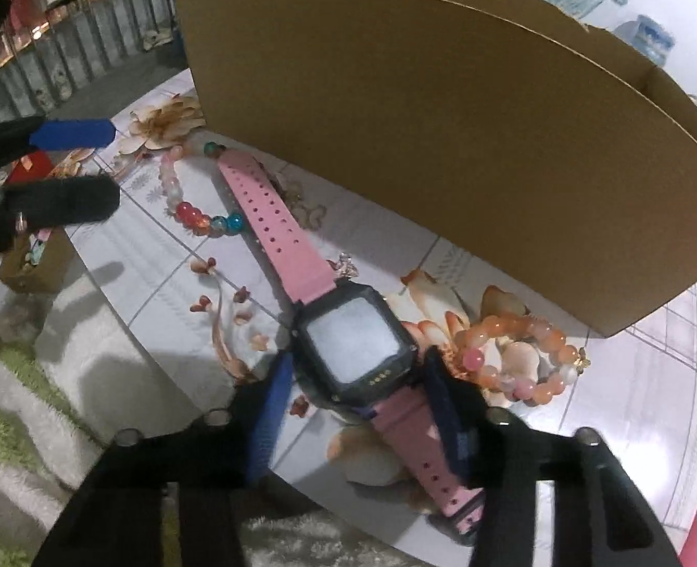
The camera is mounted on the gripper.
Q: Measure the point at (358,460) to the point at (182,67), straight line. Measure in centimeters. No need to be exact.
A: 186
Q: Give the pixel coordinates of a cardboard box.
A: (464,143)
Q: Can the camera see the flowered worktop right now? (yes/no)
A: Yes
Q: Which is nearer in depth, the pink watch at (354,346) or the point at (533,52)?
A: point at (533,52)
